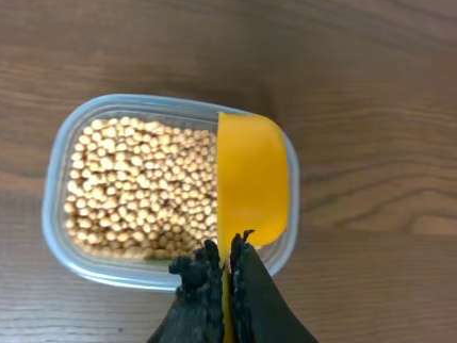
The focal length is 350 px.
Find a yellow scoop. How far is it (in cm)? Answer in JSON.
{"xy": [253, 190], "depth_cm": 13.5}
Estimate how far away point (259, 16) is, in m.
0.34
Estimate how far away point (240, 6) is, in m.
0.34
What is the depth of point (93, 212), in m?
0.22
